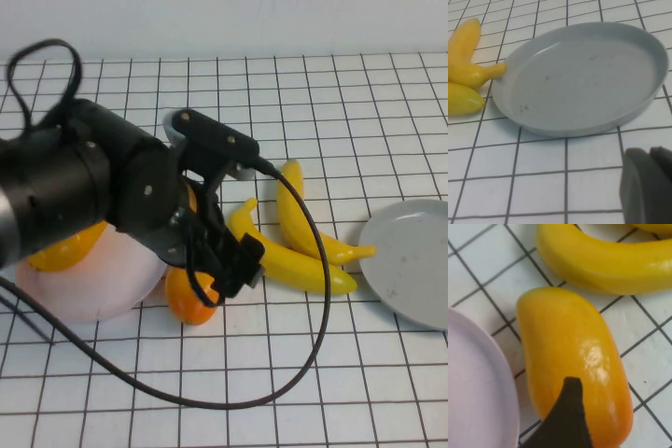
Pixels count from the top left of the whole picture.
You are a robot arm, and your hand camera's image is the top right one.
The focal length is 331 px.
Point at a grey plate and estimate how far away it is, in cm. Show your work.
Location: (583, 78)
Edge pixels: (492, 96), (668, 64)
Apparent span = sqrt((668 - 492)^2 + (96 - 64)^2) = 179 px
Real span: about 18.6 cm
Distance = focal length * real span / apparent span = 331 * 18.6 / 179 = 34.4 cm
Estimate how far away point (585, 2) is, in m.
0.519
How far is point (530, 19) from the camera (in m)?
0.527
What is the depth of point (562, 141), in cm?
32.0
